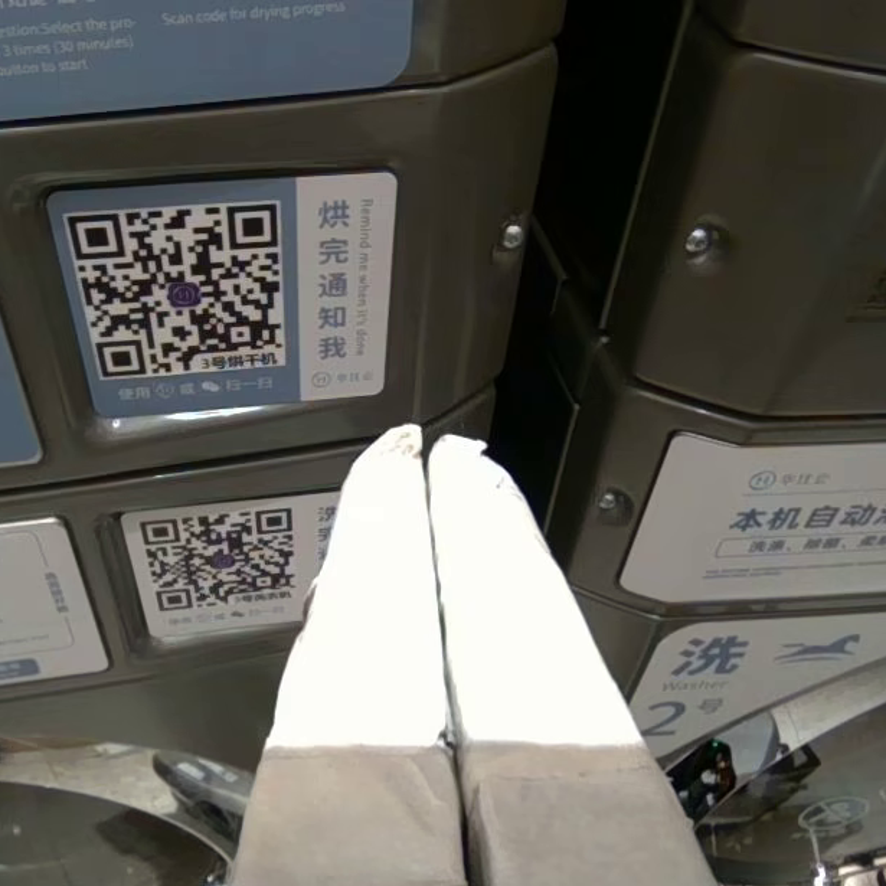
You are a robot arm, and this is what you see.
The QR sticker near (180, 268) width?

6.1 cm.

